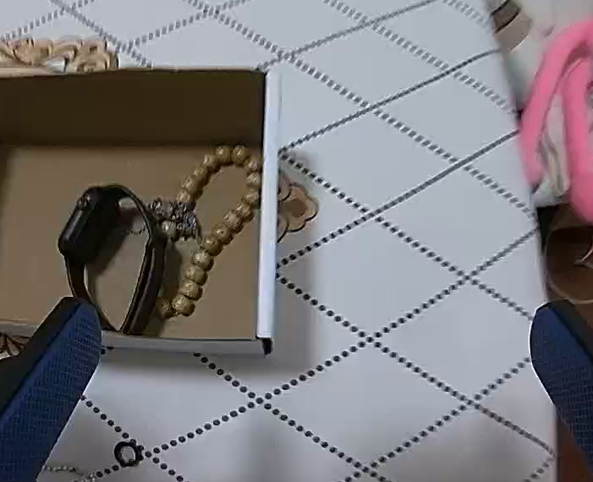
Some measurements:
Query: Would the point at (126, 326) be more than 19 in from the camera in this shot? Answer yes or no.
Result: No
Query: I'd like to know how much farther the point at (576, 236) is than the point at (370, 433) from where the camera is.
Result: 19.6 in
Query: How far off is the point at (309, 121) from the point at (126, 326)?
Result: 6.1 in
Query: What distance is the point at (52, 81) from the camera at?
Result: 8.9 in
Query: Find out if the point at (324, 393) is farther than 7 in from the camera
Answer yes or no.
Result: Yes
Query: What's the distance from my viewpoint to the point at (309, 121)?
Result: 11.7 in
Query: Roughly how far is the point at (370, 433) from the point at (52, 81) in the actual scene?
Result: 9.2 in
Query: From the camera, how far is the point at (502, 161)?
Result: 11.6 in
